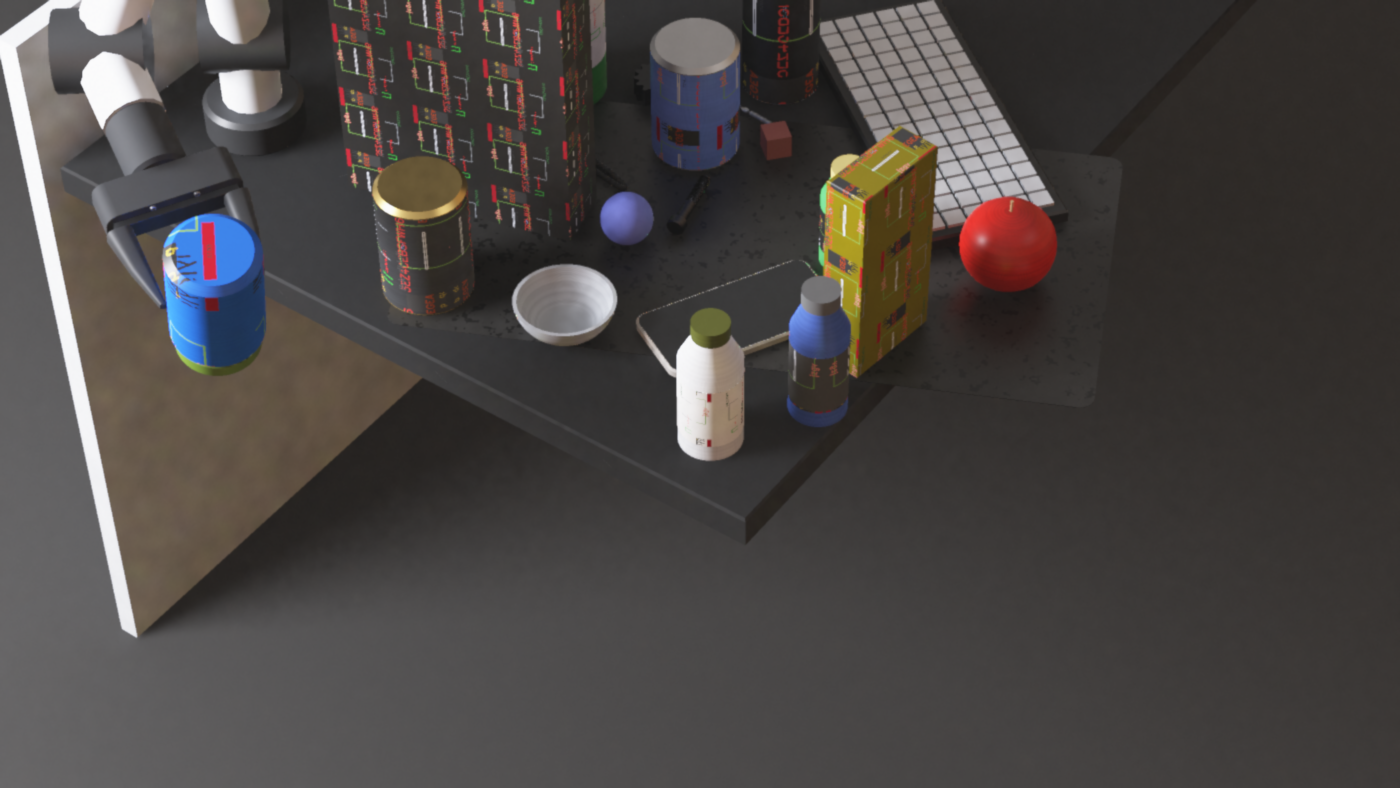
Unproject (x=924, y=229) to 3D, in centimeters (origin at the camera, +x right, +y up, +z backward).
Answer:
(17.2, 12.6, -233.4)

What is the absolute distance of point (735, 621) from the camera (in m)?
2.993

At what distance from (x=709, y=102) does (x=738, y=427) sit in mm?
326

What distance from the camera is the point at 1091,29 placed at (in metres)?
2.677

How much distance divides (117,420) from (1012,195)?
2.853 ft

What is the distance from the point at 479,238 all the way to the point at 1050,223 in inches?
18.29

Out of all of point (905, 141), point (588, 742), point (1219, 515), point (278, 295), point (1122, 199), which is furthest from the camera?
point (1122, 199)

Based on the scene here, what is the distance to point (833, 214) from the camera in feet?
7.460

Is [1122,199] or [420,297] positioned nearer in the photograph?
[420,297]

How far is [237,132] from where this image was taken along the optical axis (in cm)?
253.8

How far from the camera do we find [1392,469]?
10.286 ft

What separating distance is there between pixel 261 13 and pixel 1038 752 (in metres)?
1.022

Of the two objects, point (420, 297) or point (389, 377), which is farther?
point (389, 377)

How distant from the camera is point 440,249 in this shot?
2.370 metres

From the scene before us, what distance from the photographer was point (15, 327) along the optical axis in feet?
10.802

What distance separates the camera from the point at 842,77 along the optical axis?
2608 millimetres

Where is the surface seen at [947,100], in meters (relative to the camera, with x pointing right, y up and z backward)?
(0.211, 0.250, -2.586)
